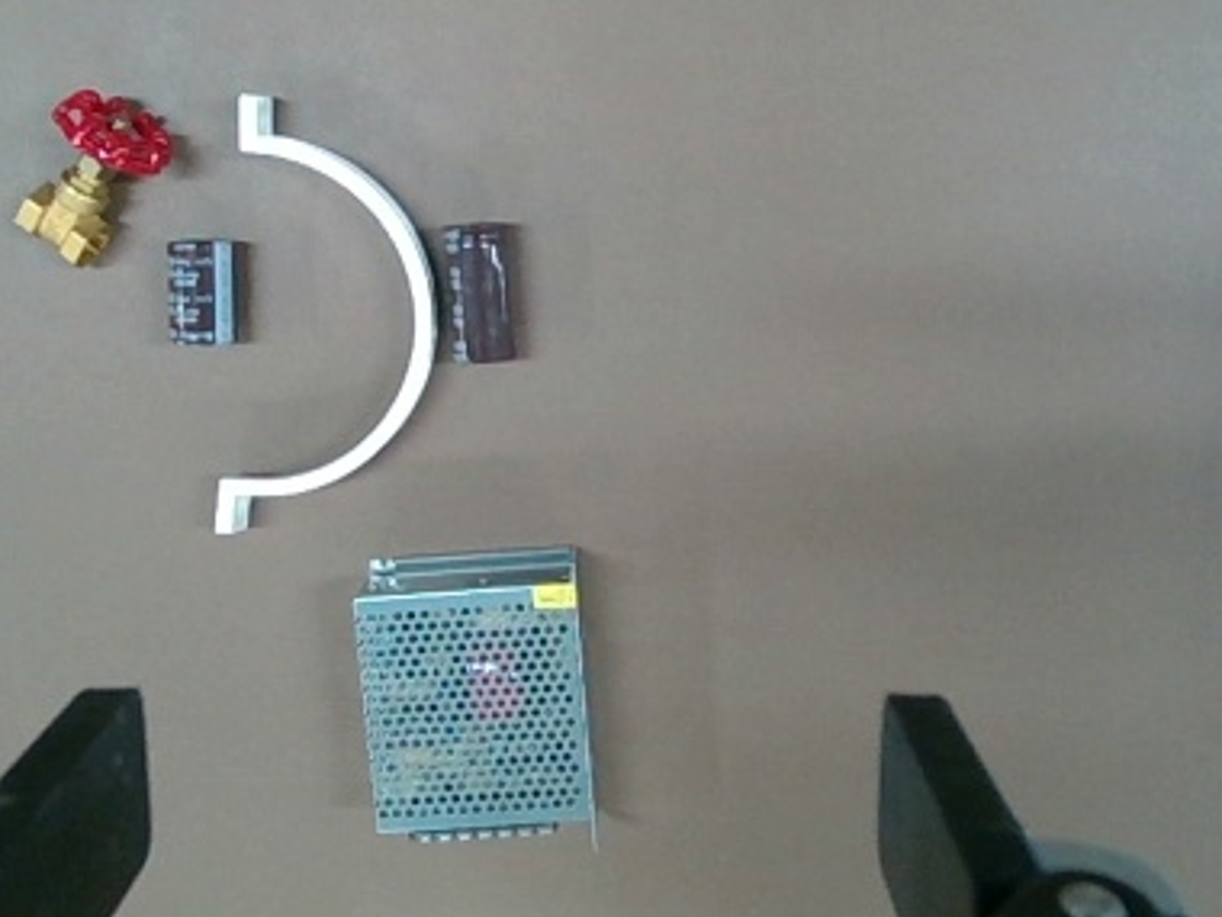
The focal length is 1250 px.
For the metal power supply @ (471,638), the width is 3.8 in.
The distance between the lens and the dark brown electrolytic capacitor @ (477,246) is 22.1 in.
